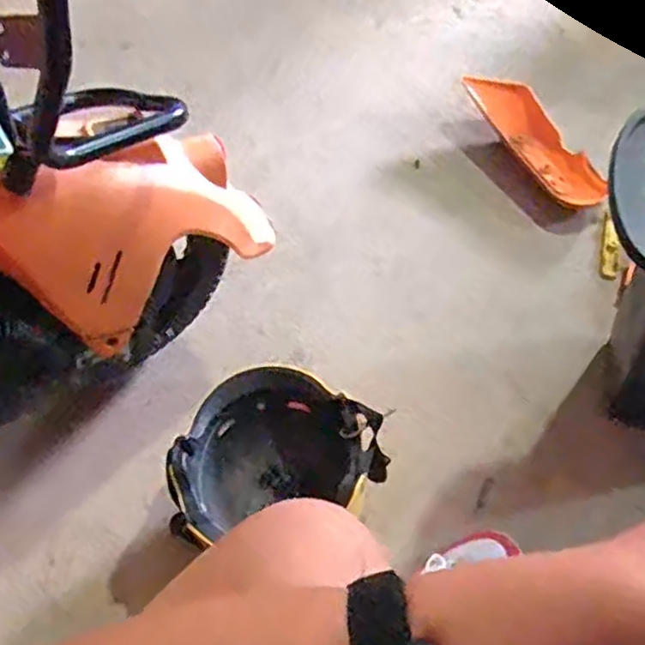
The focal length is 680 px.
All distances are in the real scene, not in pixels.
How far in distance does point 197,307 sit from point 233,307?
64 millimetres

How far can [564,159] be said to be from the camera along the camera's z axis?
1136 millimetres

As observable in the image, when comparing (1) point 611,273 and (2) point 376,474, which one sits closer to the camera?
(2) point 376,474

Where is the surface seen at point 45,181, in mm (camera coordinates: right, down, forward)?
(-257, -131, 633)

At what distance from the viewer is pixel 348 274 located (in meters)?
1.08

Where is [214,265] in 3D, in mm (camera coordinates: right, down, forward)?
(-144, -77, 914)

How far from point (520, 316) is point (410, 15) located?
725 millimetres

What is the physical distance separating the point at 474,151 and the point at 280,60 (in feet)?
1.38

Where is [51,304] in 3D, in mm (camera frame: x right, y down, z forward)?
(-277, -18, 696)

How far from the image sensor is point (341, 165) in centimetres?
118.0

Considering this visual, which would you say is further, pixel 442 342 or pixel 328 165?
pixel 328 165

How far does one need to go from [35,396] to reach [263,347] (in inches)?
12.58

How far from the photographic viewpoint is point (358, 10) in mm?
1391

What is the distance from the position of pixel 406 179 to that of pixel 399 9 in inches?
17.67

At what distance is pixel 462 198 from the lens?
115.1 cm

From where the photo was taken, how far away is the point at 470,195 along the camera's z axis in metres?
1.15

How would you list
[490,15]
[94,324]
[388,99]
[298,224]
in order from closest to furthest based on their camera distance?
[94,324]
[298,224]
[388,99]
[490,15]

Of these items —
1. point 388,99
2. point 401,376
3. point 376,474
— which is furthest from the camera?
point 388,99

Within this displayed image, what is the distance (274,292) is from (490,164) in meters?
0.45

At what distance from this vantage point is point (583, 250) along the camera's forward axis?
1.04 metres

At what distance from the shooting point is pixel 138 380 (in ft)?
3.11

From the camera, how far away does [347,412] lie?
30.52 inches

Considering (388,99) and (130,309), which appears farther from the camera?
(388,99)
